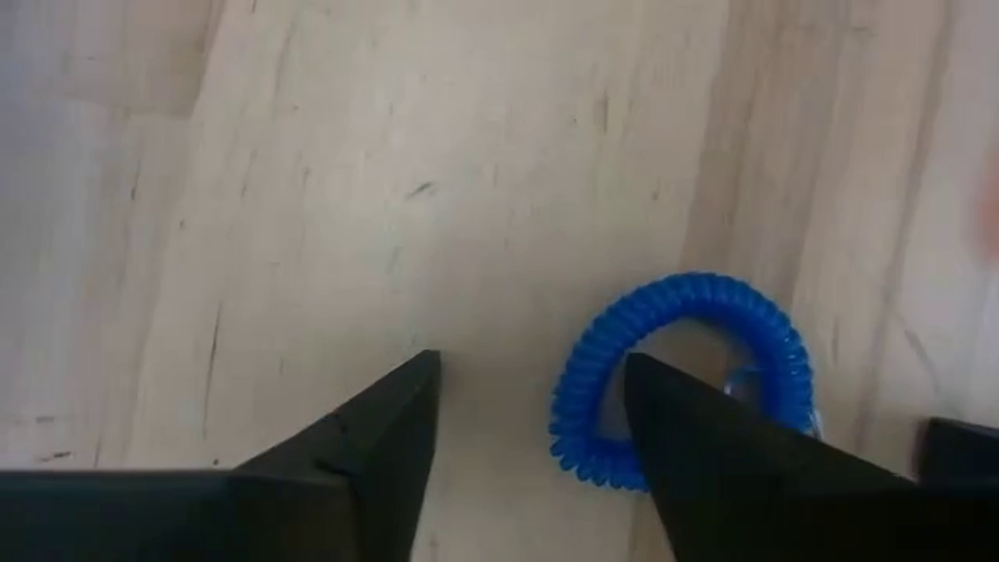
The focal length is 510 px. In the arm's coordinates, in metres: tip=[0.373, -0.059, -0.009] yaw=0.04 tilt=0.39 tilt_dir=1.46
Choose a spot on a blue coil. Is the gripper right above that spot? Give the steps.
Blue coil: pixel (709, 297)
Where the gripper would land: (544, 368)
Error right in the picture ≈ 0.034 m
Error up in the picture ≈ 0.016 m
Picture right, in the arm's axes = (cos(yaw), sin(yaw)) = (cos(0.04), sin(0.04)) = (0.999, 0.040)
Picture up, in the arm's axes = (-sin(yaw), cos(yaw)) = (-0.040, 0.999)
Move = error right × picture right + error up × picture up = 0.034 × (0.999, 0.040) + 0.016 × (-0.040, 0.999) = (0.033, 0.017) m
Target = tip + move = (0.373, -0.059) + (0.033, 0.017) = (0.406, -0.042) m
Distance to move = √(0.033² + 0.017²) = 0.037 m
Lined up (within 0.02 m)? 0.037 ≥ 0.02, so no
